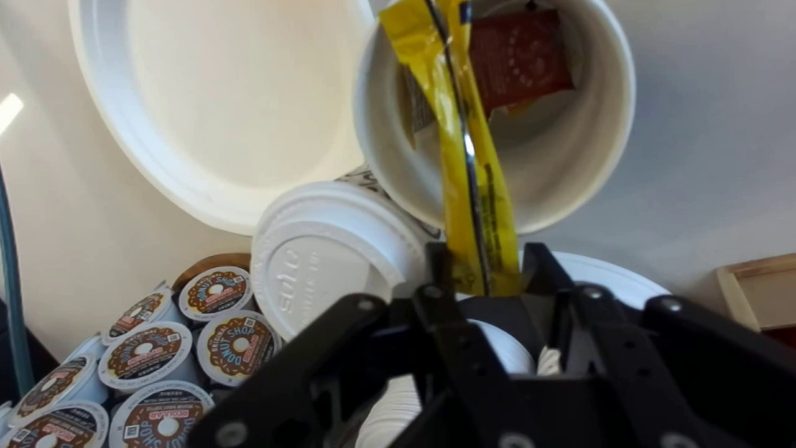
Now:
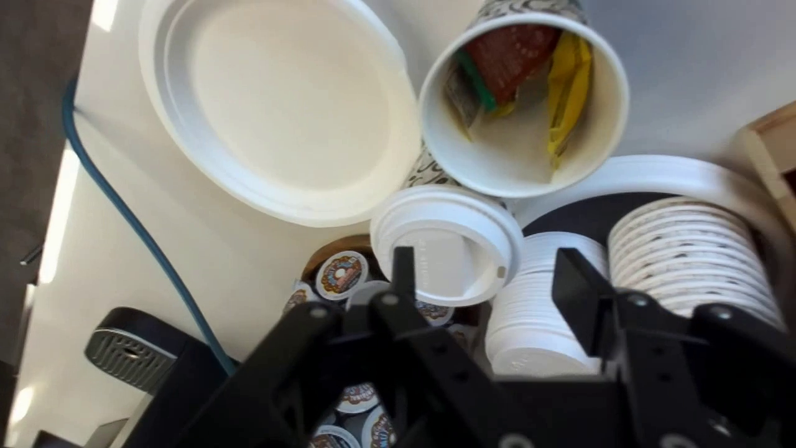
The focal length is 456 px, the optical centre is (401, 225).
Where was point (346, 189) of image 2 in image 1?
[263, 193]
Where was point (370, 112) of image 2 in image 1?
[322, 108]
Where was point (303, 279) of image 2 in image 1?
[173, 286]
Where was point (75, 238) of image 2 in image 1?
out of view
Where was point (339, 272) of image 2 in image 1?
[215, 288]
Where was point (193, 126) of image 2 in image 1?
[110, 52]
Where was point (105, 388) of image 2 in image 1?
out of view
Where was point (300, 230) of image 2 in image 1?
[194, 228]
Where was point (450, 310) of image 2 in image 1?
hidden
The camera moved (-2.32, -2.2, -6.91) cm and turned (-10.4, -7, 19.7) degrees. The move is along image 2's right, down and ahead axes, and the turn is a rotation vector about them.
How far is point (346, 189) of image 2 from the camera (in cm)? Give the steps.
In image 1: (263, 193)
Lens distortion: small
Corrected for the turn = (263, 193) rotated by (10.4, 7, -19.7) degrees = (302, 151)
Shift in x = 302 - 346 = -44 px
Pixels from centre = 302 - 401 = -99 px
Depth = (focal length · move right - pixels from centre · move ahead) / shift = (456 · (-2.32) - (-99) · (-6.91)) / (-44) = (-1057.92 - 684.09) / (-44) = -1742.01 / (-44) = 39.6 cm
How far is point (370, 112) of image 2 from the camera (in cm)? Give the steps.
In image 1: (322, 108)
Lens distortion: small
Corrected for the turn = (322, 108) rotated by (10.4, 7, -19.7) degrees = (324, 46)
Shift in y = 46 - 112 = -66 px
Pixels from centre = 46 - 225 = -179 px
Depth = (focal length · move down - pixels from centre · move ahead) / shift = (456 · (-2.2) - (-179) · (-6.91)) / (-66) = (-1003.2 - 1236.89) / (-66) = -2240.09 / (-66) = 33.9 cm
